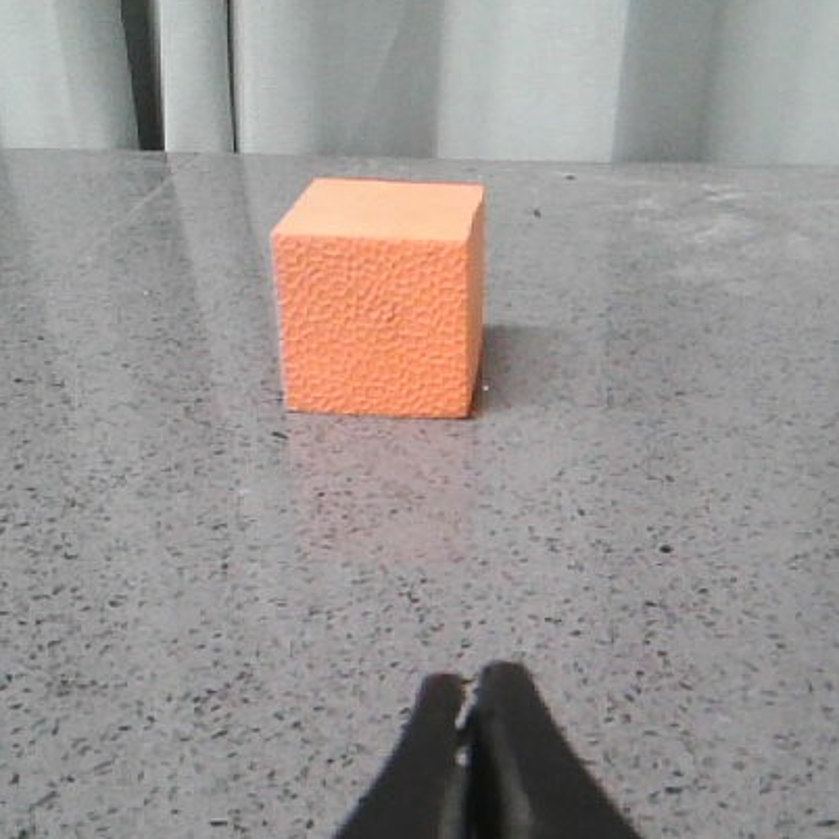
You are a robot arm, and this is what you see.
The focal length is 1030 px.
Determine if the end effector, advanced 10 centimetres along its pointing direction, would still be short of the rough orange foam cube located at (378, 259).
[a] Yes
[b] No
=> [a] Yes
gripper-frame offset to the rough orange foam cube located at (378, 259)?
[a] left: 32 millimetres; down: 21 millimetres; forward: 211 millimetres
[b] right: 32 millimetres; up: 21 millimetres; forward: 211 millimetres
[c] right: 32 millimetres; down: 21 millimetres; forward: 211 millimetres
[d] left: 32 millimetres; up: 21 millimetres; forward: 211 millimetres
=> [d] left: 32 millimetres; up: 21 millimetres; forward: 211 millimetres
